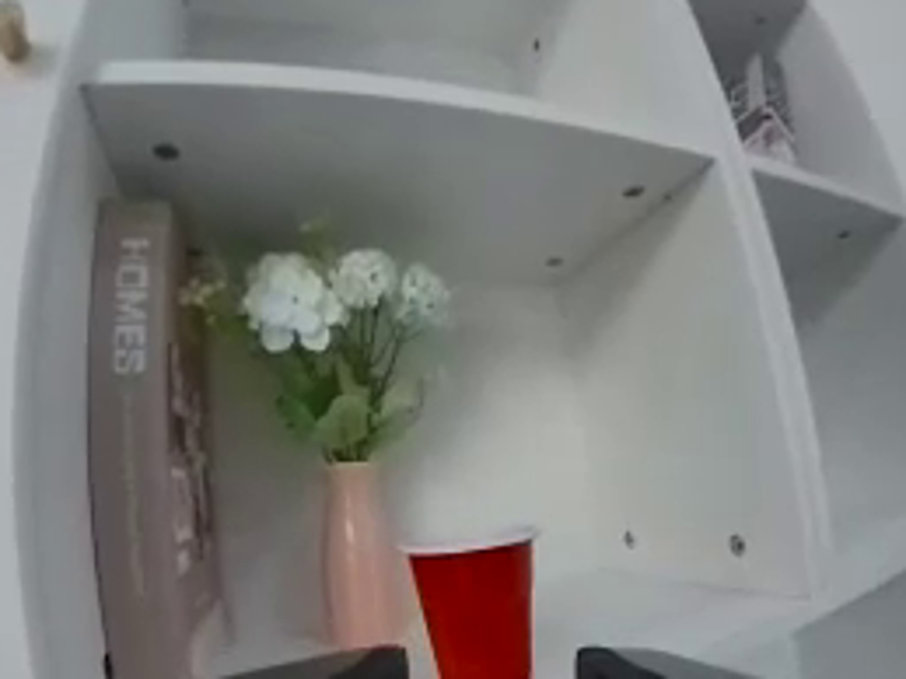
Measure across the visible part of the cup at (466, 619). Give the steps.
Real size ≈ 5.5 cm
Edges: (424, 627), (534, 609)
Size in the image = √((534 - 424)² + (627 - 609)²) = 111 px
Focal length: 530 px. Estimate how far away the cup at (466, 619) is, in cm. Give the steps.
Distance = focal length · real size / size in the image = 530 · 5.5 / 111 = 26.3 cm
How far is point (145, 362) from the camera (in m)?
0.238
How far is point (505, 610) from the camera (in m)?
0.243
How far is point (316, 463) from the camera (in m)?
0.427
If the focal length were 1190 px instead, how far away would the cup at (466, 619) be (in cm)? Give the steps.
Distance = focal length · real size / size in the image = 1190 · 5.5 / 111 = 59.0 cm
